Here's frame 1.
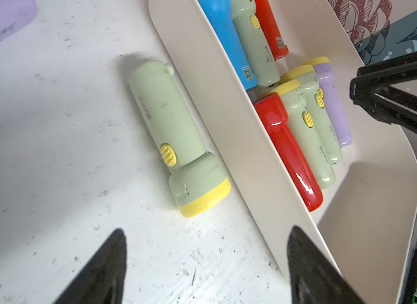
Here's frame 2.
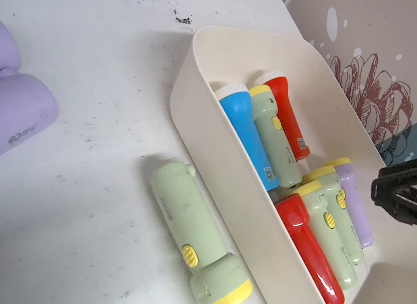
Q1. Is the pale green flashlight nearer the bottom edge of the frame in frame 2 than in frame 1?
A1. Yes.

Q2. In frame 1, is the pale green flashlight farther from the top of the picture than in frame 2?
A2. No.

